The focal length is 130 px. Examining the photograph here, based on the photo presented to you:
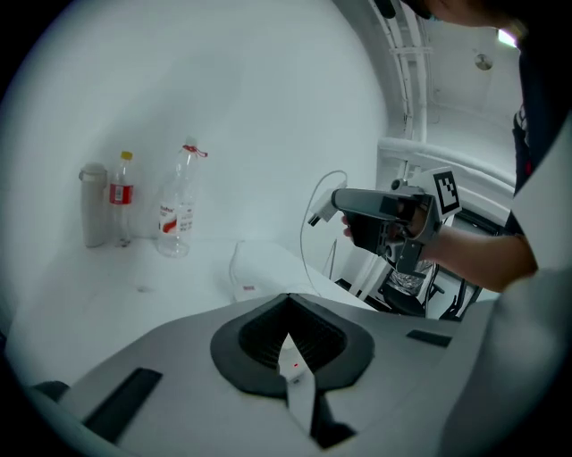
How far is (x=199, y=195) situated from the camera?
39.6cm

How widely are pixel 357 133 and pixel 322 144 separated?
55.2 centimetres

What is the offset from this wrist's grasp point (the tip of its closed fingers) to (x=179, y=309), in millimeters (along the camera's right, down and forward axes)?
(-209, 100, 79)

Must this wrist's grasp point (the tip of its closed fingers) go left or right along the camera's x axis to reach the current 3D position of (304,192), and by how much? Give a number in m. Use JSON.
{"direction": "right", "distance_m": 0.090}

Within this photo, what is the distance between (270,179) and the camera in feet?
1.852

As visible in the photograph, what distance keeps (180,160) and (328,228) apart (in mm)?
1053

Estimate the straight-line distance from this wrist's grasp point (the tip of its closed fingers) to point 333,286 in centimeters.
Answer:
42.7

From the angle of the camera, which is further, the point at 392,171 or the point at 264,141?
the point at 392,171

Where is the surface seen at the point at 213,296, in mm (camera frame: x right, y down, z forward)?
(-162, 153, 256)

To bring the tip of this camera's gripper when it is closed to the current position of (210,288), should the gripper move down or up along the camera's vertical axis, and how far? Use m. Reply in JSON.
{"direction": "down", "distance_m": 0.090}

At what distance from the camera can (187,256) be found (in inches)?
13.36

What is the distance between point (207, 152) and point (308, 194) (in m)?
0.561

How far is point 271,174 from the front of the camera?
0.557 metres

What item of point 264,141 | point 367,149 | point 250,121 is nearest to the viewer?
point 250,121

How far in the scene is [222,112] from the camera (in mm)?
332

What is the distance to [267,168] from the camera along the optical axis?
533 millimetres

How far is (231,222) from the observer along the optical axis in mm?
516

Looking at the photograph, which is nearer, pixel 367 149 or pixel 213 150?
pixel 213 150

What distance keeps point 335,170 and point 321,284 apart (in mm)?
769

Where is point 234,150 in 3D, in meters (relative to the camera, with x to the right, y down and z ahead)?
(-0.182, -0.269, 0.415)

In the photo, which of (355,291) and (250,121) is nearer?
(250,121)

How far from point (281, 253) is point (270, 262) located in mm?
109

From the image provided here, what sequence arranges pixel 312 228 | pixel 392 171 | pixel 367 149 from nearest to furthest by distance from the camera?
1. pixel 312 228
2. pixel 367 149
3. pixel 392 171

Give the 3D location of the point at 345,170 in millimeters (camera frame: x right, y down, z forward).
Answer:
(461, -447, 970)

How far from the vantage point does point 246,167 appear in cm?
47.0

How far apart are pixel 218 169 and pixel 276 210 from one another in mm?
326

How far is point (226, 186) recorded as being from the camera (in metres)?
0.448
